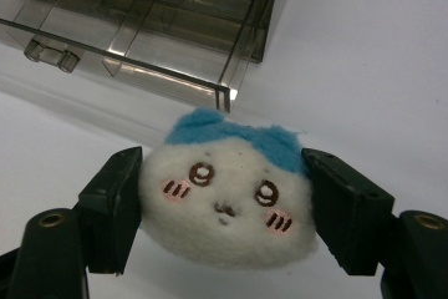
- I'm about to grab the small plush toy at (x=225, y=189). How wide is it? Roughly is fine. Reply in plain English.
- A grasp on the small plush toy at (x=225, y=189) requires a jaw opening of about 5 centimeters.
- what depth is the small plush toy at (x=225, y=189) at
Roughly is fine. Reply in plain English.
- From where the picture was taken, the small plush toy at (x=225, y=189) is about 7 centimeters away.
